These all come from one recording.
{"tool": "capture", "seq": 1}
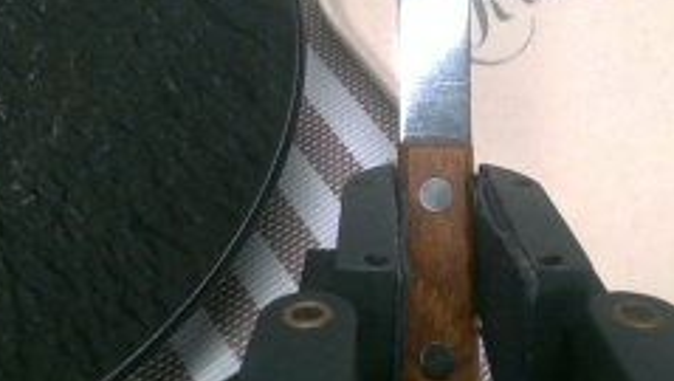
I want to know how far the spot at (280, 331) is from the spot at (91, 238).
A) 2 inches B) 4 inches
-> B)
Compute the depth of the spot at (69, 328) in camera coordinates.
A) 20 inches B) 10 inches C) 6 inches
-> C)
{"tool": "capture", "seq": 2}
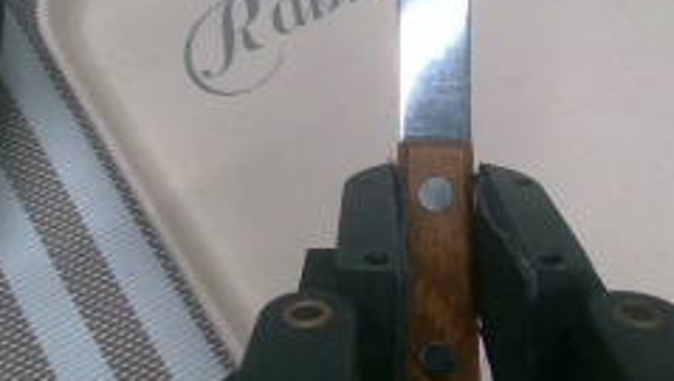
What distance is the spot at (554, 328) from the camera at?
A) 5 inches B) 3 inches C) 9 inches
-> B)
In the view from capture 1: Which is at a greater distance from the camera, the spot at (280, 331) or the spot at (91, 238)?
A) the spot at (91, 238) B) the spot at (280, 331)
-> A)
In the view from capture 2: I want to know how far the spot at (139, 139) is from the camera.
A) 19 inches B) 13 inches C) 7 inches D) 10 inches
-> C)
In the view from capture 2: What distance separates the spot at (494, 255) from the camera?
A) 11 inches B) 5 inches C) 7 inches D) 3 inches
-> D)
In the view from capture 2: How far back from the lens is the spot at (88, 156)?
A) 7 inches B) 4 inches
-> A)
